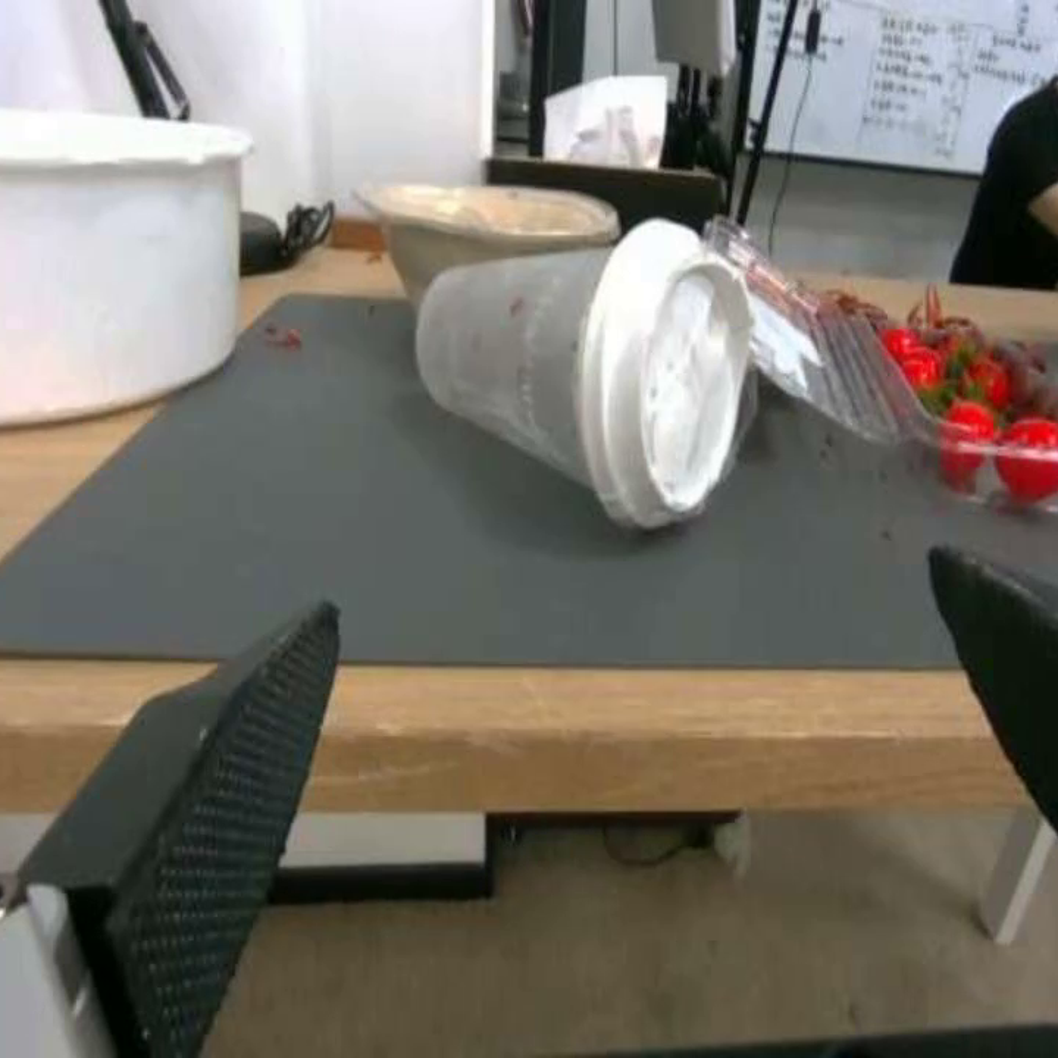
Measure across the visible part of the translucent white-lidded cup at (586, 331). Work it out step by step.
Actual size ≈ 12.6 cm
Endpoints: (485, 265), (734, 429)
Apparent size = √((734 - 485)² + (429 - 265)²) = 298 px
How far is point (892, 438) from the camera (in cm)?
31.9
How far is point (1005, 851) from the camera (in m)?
1.113
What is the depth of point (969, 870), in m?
1.236
